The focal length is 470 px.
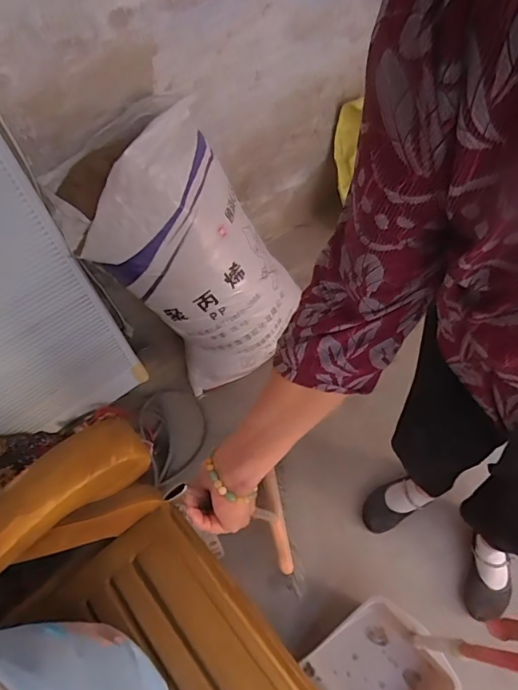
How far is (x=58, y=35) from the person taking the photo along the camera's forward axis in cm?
83.9

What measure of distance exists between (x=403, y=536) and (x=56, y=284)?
0.978m

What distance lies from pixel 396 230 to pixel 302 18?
1.146m

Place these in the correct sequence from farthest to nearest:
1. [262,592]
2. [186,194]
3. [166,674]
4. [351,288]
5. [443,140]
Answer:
1. [262,592]
2. [186,194]
3. [166,674]
4. [351,288]
5. [443,140]

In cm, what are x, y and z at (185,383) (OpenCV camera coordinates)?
(-22.1, 11.7, 141.0)

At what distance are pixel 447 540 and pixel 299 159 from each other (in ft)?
3.809

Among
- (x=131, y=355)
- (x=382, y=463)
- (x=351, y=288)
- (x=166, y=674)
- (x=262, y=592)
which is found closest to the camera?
(x=351, y=288)

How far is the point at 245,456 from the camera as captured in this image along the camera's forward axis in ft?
1.456

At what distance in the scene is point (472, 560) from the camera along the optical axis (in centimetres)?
103.0

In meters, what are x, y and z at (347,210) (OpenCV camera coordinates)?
(0.068, -0.104, 0.359)

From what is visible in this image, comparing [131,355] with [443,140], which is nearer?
[443,140]

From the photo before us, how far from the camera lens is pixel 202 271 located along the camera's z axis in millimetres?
1027

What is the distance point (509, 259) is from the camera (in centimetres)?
26.6

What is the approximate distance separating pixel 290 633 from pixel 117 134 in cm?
113.7

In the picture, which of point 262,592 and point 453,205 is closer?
point 453,205

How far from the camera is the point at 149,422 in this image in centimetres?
127.9

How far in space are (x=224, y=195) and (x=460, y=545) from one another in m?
0.956

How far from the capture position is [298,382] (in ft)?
1.368

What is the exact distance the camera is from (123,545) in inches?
35.17

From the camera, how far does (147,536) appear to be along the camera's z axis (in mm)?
900

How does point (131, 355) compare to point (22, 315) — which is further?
point (131, 355)

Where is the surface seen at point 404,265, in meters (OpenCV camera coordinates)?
(0.101, -0.055, 0.323)

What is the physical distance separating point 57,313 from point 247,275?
446 millimetres
